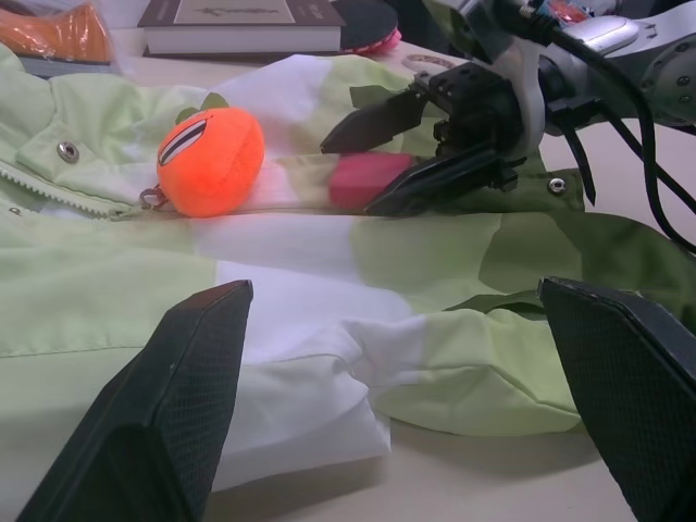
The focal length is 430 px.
What width must the gripper clear to close on the orange toy near 211,154? (in millimeters) Answer: Approximately 56 millimeters.
